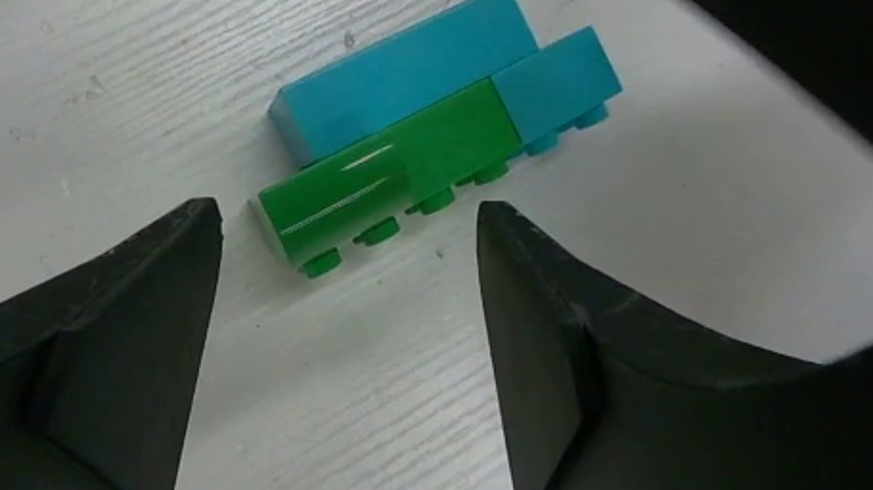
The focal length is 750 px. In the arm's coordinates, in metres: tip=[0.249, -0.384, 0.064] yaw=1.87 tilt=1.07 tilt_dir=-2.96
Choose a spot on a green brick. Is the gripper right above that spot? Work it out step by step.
Green brick: at (341, 200)
Where the gripper would land: (342, 221)
Error right in the image ≈ -0.001 m
Error up in the image ≈ 0.004 m
Image right, in the arm's axes = (cos(yaw), sin(yaw)) = (cos(1.87), sin(1.87)) = (-0.295, 0.956)
Image up, in the arm's axes = (-sin(yaw), cos(yaw)) = (-0.956, -0.295)
Move = error right × image right + error up × image up = -0.001 × (-0.295, 0.956) + 0.004 × (-0.956, -0.295) = (-0.004, -0.002) m
New position = tip + move = (0.249, -0.384) + (-0.004, -0.002) = (0.245, -0.386) m
Distance to move = √((-0.004)² + (-0.002)²) = 0.004 m
Lined up (within 0.02 m)? 0.004 < 0.02, so yes
